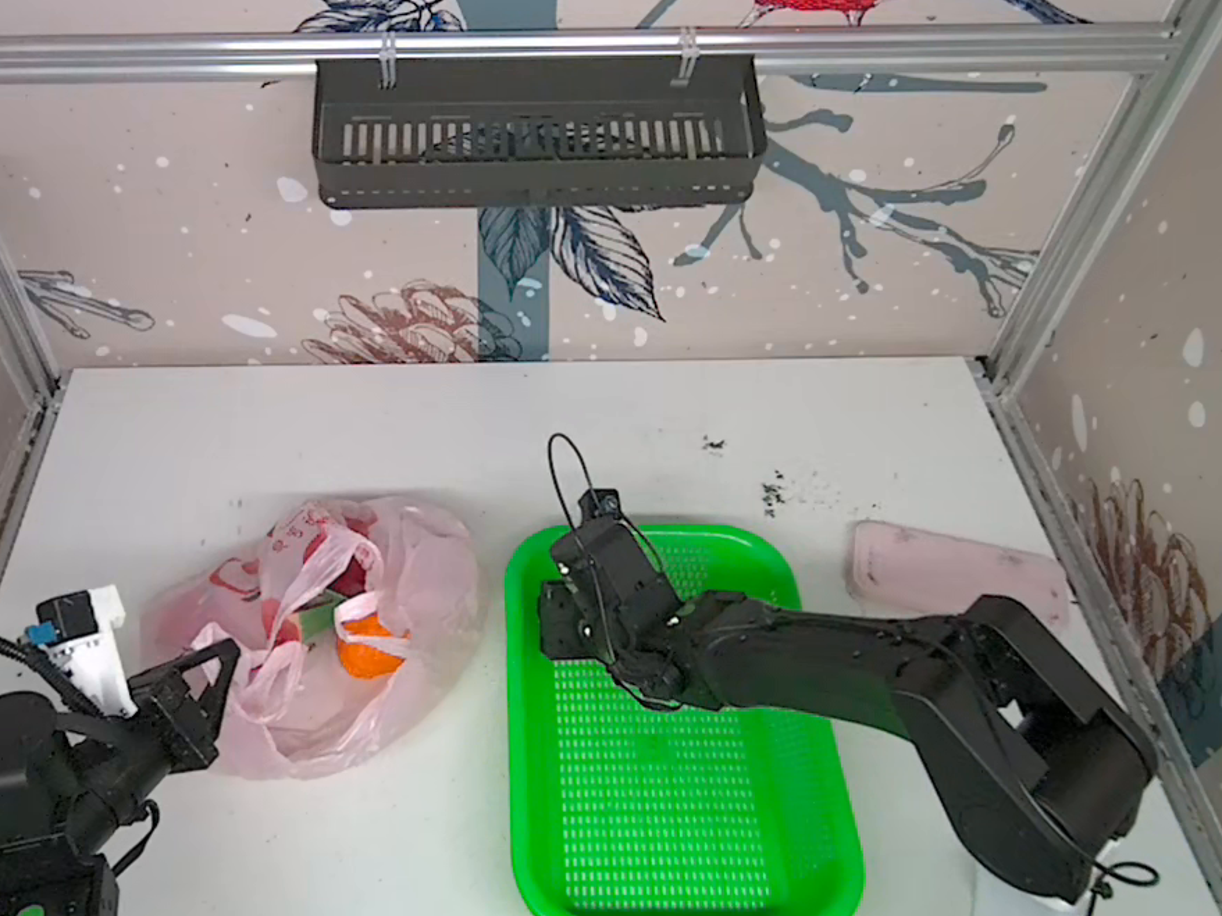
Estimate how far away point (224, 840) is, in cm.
87.9
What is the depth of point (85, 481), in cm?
116.4
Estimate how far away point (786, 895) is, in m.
0.832
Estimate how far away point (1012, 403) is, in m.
1.291
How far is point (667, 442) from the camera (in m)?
1.174
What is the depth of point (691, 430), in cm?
119.5
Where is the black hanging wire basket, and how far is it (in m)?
(389, 132), 0.974 m
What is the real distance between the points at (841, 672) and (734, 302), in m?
0.730
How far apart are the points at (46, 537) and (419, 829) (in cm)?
52.4
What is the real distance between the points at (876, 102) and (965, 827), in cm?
76.6
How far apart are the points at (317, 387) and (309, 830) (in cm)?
59.5
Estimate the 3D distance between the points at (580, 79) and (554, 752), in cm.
63.2
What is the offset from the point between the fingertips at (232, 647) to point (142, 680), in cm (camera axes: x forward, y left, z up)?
-7.3, 4.5, -0.9
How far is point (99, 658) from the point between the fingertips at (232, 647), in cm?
11.5
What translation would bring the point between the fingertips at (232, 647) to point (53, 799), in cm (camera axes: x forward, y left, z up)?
-17.4, 6.4, -5.7
